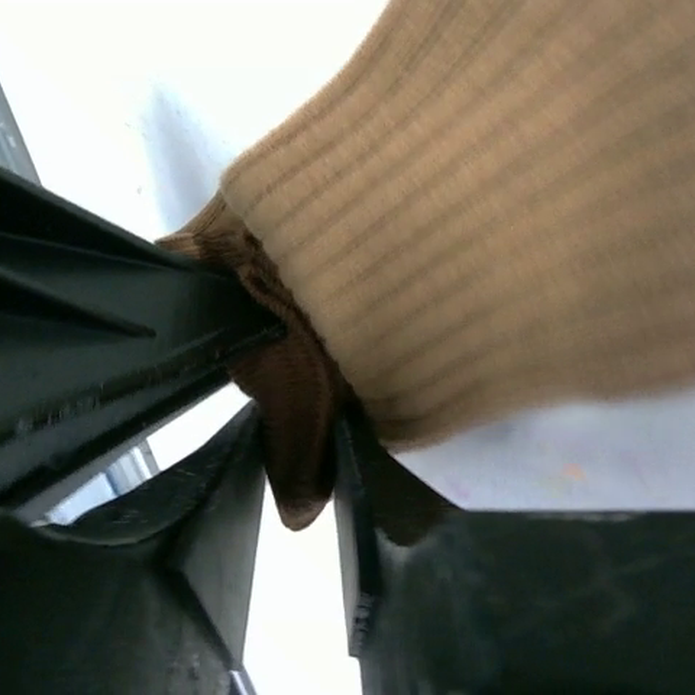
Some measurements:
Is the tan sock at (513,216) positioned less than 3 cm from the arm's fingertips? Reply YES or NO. NO
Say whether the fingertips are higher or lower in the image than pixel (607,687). higher
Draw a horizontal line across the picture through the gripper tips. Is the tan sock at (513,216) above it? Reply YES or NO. YES
